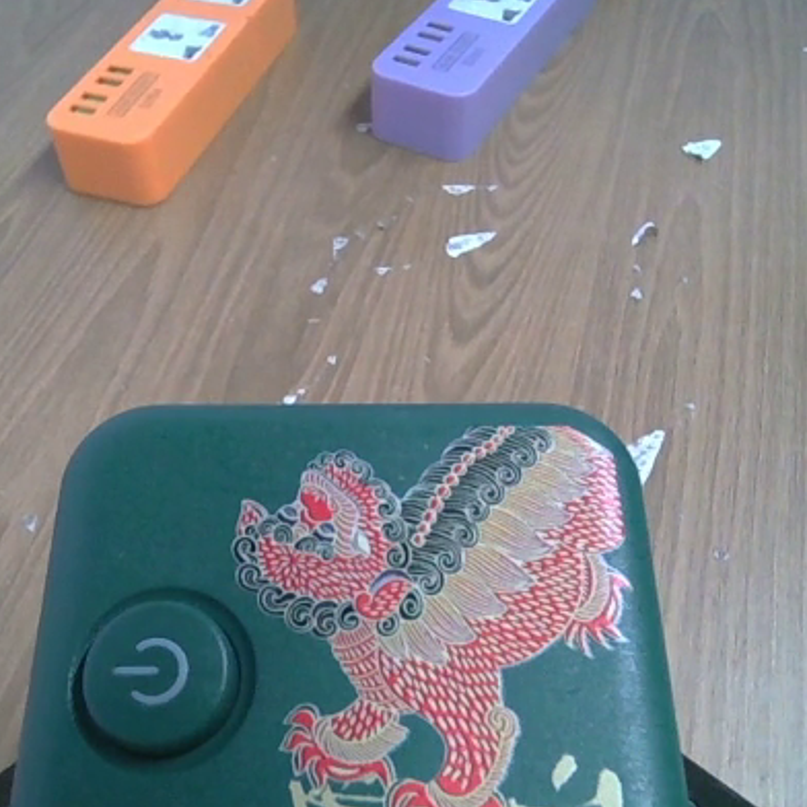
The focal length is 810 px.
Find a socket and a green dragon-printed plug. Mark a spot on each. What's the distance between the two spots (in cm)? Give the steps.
Socket: pixel (147, 112), depth ≈ 33.5 cm
Green dragon-printed plug: pixel (353, 735), depth ≈ 6.5 cm
Offset in the image plane ≈ 19.8 cm
Depth offset = 33.5 - 6.5 = 27.0 cm
Total distance = √(offset in the image plane² + depth offset²) = √(19.8² + 27.0²) = 33.5 cm
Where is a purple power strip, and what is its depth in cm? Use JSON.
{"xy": [470, 54], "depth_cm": 34.3}
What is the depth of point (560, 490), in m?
0.073
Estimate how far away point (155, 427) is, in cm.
7.7
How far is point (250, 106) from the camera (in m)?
0.383
